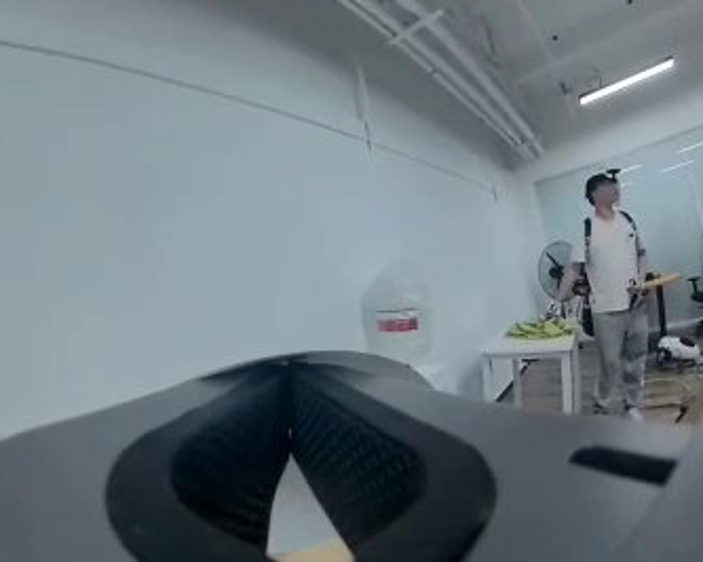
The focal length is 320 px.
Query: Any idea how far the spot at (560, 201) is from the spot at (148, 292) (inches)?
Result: Estimated: 200.0 in.
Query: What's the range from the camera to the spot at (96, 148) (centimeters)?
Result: Maybe 72.9 cm.
